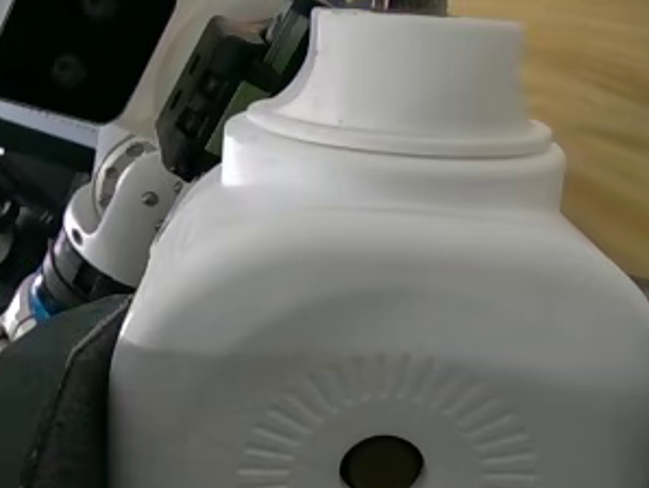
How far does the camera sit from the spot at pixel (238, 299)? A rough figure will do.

3 in

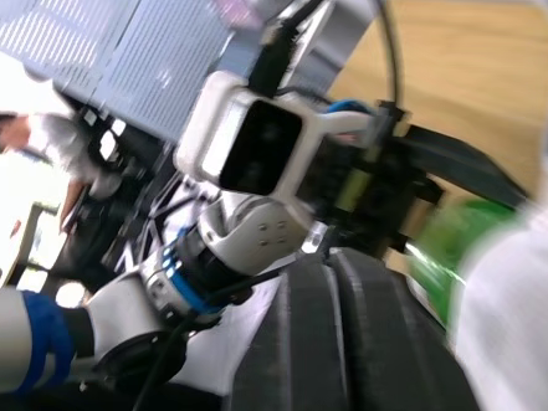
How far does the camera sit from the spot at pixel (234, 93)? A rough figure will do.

8 in

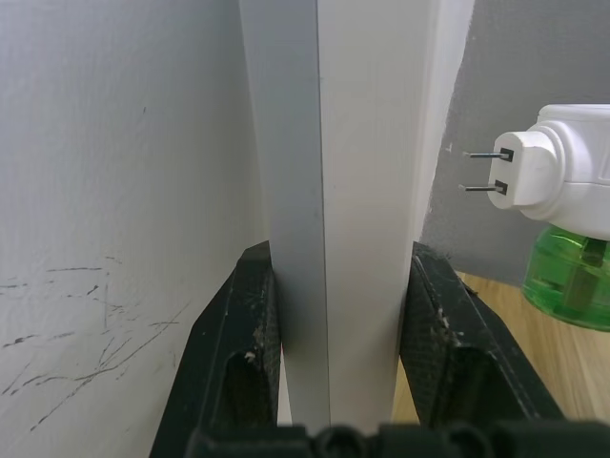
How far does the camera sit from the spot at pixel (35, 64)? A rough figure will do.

3 in

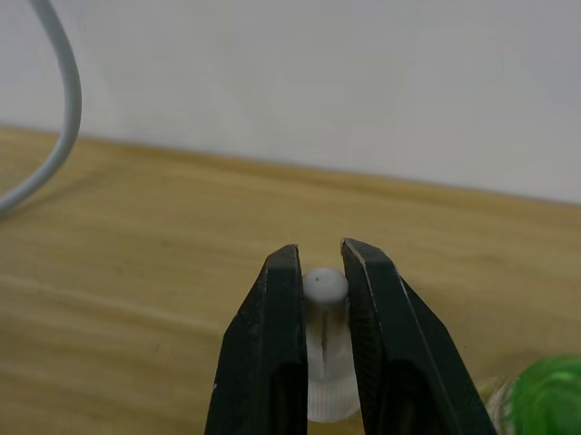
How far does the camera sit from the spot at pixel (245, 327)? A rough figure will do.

3 in

